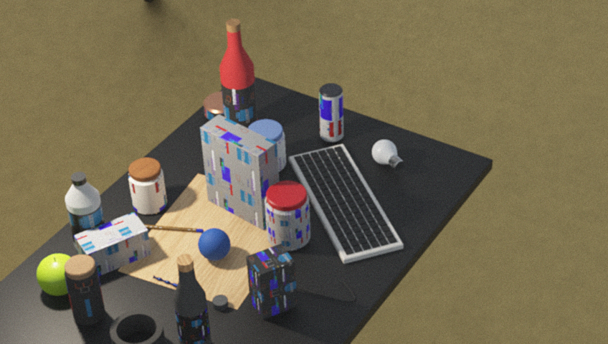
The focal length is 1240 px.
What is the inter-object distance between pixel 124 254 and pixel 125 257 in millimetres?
11

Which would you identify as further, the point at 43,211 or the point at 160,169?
the point at 43,211

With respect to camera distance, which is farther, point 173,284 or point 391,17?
point 391,17

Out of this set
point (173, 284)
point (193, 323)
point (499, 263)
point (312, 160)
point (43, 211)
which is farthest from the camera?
point (43, 211)

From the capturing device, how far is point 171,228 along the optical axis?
2.612 metres

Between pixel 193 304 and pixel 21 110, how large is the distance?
2.154 m

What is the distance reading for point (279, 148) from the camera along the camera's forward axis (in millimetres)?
2711

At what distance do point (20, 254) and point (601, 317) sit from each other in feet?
5.491

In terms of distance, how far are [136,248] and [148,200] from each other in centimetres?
13.7

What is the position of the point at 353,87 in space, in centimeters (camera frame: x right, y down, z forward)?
(17.1, -29.1, 425.5)

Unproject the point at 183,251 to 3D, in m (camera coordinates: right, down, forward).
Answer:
(-0.248, 0.165, 2.565)

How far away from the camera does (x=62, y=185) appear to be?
3898 mm

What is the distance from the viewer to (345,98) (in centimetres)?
420.5

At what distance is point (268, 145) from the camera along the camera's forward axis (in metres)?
2.506

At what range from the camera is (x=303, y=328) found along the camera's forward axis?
7.831 feet

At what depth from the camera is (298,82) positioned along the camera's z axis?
4289 mm

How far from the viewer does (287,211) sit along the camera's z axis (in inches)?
97.95
